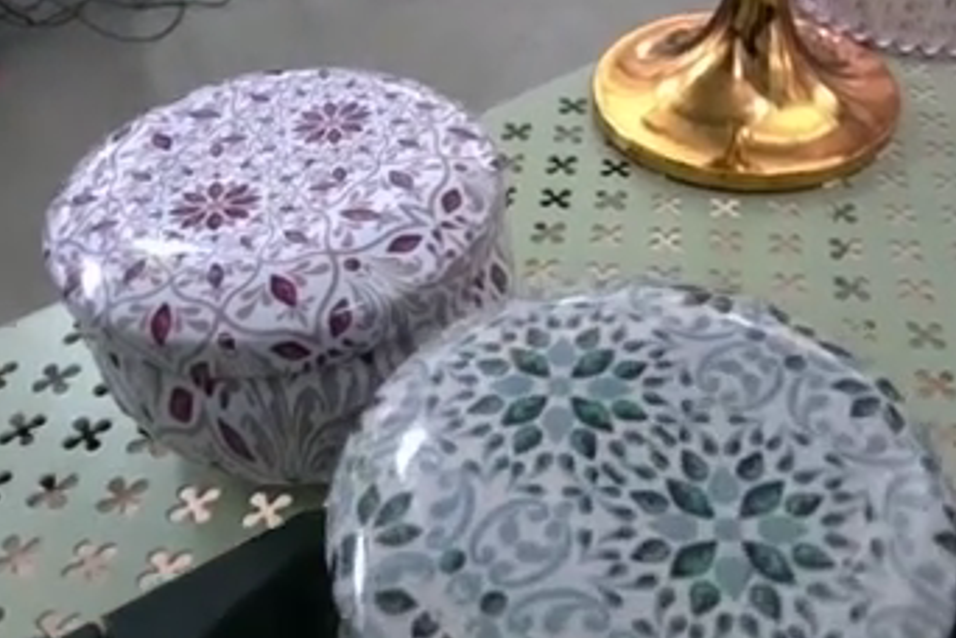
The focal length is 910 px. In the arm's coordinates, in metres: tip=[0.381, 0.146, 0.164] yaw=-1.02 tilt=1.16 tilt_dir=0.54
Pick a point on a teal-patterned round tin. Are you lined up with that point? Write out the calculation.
Teal-patterned round tin: pixel (655, 552)
Where the gripper would land if lowered straight down: (645, 551)
Offset right in the picture: about -0.002 m
Offset up in the picture: about -0.019 m
Picture right, in the arm's axes = (cos(yaw), sin(yaw)) = (cos(-1.02), sin(-1.02)) = (0.523, -0.852)
Picture up, in the arm's axes = (-sin(yaw), cos(yaw)) = (0.852, 0.523)
Move = offset right * picture right + offset up * picture up = -0.002 * (0.523, -0.852) + (-0.019) * (0.852, 0.523) = (-0.017, -0.008) m
New position = tip + move = (0.381, 0.146) + (-0.017, -0.008) = (0.364, 0.138) m
Length of the move = sqrt((-0.017)^2 + (-0.008)^2) = 0.019 m
Lined up (within 0.02 m)? 0.019 < 0.02, so yes
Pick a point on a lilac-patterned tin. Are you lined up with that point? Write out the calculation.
Lilac-patterned tin: pixel (278, 233)
Where the gripper would land if lowered straight down: (645, 551)
Offset right in the picture: about -0.046 m
Offset up in the picture: about 0.030 m
Picture right, in the arm's axes = (cos(yaw), sin(yaw)) = (cos(-1.02), sin(-1.02)) = (0.523, -0.852)
Picture up, in the arm's axes = (-sin(yaw), cos(yaw)) = (0.852, 0.523)
Move = offset right * picture right + offset up * picture up = -0.046 * (0.523, -0.852) + 0.030 * (0.852, 0.523) = (0.002, 0.055) m
New position = tip + move = (0.381, 0.146) + (0.002, 0.055) = (0.383, 0.201) m
Length of the move = sqrt(0.002^2 + 0.055^2) = 0.055 m
Lined up (within 0.02 m)? 0.055 >= 0.02, so no
